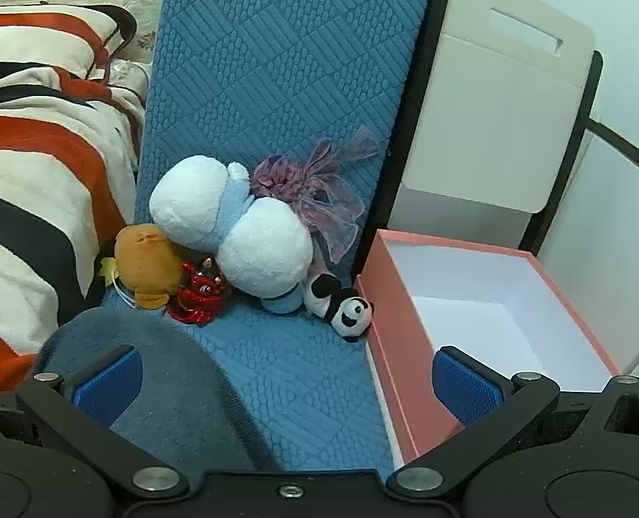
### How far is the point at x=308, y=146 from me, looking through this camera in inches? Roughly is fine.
24

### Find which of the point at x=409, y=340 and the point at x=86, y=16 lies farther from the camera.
point at x=86, y=16

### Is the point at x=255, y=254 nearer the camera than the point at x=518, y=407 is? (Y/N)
N

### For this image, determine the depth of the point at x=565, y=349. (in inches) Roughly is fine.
23

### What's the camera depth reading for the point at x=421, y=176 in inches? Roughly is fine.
25

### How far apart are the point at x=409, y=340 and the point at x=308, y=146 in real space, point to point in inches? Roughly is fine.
12

